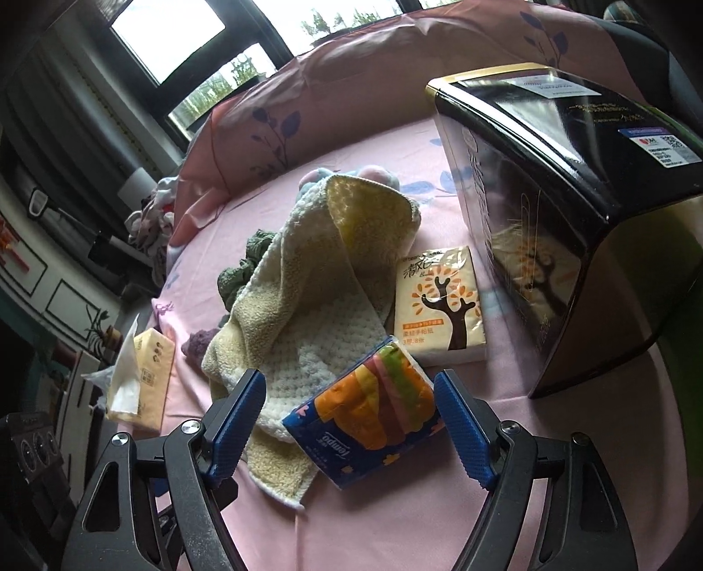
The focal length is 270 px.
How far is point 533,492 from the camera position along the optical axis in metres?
0.084

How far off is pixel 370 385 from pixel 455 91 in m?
0.144

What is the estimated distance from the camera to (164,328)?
31.9 centimetres

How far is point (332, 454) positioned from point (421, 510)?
0.190 ft

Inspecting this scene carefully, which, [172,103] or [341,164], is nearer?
[341,164]

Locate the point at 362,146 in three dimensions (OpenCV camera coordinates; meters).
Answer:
(0.021, -0.246, 0.385)

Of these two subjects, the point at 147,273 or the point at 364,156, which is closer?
the point at 364,156

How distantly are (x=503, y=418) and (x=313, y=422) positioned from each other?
0.099m

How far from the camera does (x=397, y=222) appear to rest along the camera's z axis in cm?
18.3

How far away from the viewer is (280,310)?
0.168 metres

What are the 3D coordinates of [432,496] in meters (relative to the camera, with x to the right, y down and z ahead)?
(0.043, 0.102, 0.109)

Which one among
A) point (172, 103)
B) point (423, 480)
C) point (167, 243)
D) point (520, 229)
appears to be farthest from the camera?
point (172, 103)

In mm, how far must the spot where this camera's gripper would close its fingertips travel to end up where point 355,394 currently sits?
12

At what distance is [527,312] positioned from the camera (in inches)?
3.59

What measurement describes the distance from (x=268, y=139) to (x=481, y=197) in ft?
1.682

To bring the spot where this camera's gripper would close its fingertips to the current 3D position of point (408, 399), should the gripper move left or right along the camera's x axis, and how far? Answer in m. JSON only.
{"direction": "right", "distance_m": 0.026}

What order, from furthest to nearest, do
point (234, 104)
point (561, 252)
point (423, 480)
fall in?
point (234, 104), point (423, 480), point (561, 252)

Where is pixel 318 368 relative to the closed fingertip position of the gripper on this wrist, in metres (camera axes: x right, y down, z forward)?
(-0.019, 0.004, 0.028)

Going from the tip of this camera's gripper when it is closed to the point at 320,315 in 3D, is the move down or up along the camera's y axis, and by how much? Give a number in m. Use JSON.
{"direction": "up", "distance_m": 0.027}

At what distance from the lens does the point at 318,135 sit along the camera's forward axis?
1.464 ft

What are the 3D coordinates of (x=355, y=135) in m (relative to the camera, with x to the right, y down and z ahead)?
(0.011, -0.300, 0.428)

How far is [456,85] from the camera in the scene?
0.308 feet

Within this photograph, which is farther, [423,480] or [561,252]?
[423,480]

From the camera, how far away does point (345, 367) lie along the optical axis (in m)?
0.160

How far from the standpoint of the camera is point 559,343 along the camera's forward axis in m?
0.063

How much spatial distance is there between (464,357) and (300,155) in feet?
1.647

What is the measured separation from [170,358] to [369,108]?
0.502 meters
